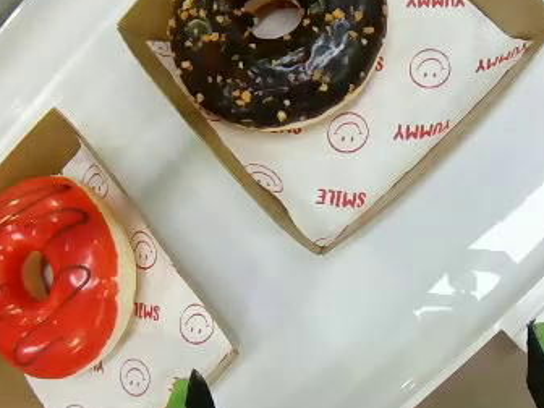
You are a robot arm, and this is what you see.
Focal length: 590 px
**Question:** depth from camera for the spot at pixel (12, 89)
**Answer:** 0.300 m

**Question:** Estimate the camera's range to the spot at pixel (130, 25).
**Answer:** 0.255 m

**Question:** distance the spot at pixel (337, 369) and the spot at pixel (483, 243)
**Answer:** 0.080 m

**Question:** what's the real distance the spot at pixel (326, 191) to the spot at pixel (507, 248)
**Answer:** 0.079 m

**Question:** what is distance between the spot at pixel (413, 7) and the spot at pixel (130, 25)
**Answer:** 0.128 m

